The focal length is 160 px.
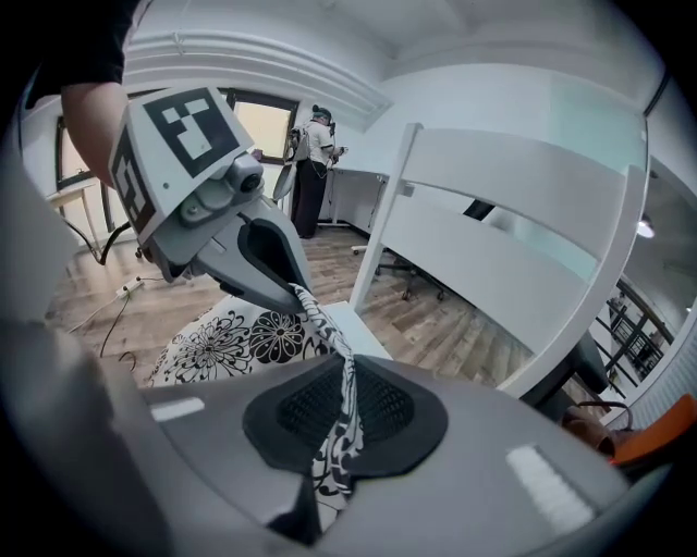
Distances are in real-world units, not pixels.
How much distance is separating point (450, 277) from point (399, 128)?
2.418 m

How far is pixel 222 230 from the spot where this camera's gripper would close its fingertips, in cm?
12.1

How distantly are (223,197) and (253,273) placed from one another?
58 millimetres

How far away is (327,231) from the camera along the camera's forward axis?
2429mm

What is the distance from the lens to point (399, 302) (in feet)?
4.047

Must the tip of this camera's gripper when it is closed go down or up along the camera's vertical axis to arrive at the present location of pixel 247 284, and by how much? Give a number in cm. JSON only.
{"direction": "up", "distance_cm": 4.6}

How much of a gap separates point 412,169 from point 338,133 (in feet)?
8.419

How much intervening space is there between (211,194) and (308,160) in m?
1.869

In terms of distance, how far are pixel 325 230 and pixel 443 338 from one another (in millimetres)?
2107

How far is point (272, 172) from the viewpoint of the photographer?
197.6cm

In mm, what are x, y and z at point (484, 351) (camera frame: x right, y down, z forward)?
(925, 546, 908)

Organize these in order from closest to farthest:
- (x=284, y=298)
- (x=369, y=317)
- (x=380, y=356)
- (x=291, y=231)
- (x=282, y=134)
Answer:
(x=284, y=298) < (x=291, y=231) < (x=380, y=356) < (x=369, y=317) < (x=282, y=134)

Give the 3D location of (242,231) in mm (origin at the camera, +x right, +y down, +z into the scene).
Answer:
(-85, -33, 110)

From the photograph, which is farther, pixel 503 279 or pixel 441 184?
pixel 441 184

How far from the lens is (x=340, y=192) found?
245.5cm

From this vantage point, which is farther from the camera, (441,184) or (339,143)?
(339,143)

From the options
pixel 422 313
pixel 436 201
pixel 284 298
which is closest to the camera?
pixel 284 298

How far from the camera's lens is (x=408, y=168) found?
25.3cm

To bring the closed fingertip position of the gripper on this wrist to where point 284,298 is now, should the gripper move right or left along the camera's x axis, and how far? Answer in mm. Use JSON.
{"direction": "left", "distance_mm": 50}

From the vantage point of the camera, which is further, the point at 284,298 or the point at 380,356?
the point at 380,356

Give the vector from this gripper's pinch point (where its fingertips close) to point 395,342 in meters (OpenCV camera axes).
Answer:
(0.256, 0.337, 0.783)

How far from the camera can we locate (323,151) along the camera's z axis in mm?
1477

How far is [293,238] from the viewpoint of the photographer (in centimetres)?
15.1

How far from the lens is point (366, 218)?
2391 mm

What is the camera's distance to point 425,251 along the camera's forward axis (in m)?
0.253

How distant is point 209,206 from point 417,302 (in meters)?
1.383

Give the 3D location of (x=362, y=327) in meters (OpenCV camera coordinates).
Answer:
(0.021, 0.120, 0.356)
